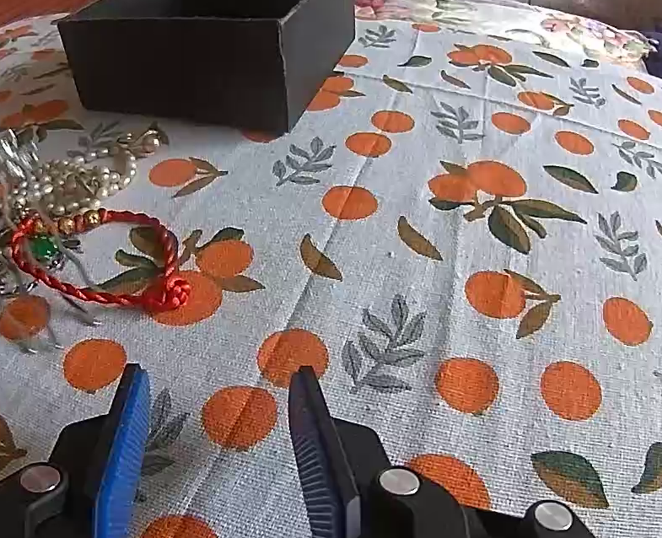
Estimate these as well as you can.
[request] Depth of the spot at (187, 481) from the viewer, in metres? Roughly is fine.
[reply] 0.12 m
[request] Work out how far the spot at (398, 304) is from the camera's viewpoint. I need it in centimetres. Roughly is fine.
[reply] 17 cm
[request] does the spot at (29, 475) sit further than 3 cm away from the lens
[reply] yes
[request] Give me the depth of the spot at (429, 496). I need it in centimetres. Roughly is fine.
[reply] 8 cm
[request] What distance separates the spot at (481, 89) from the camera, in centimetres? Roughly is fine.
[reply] 27 cm
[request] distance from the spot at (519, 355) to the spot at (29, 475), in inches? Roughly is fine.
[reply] 5 in
